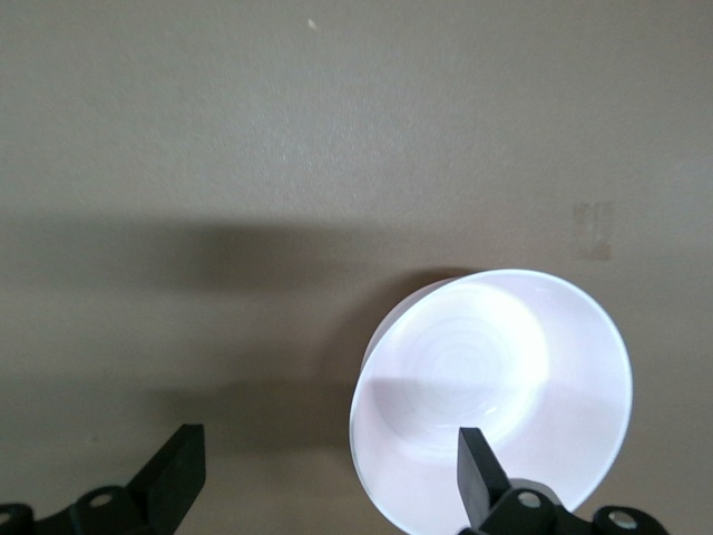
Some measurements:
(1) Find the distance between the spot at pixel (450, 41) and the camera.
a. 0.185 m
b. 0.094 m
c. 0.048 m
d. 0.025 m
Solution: a.
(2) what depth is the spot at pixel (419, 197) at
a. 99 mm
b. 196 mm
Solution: b.
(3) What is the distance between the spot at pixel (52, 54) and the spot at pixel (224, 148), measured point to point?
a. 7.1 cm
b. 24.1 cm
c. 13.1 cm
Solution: a.
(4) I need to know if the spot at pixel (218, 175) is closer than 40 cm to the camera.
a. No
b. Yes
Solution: b.
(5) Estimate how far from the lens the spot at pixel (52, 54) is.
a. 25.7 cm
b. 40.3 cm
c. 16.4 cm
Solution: c.
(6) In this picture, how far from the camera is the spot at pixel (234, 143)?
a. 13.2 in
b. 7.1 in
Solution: b.
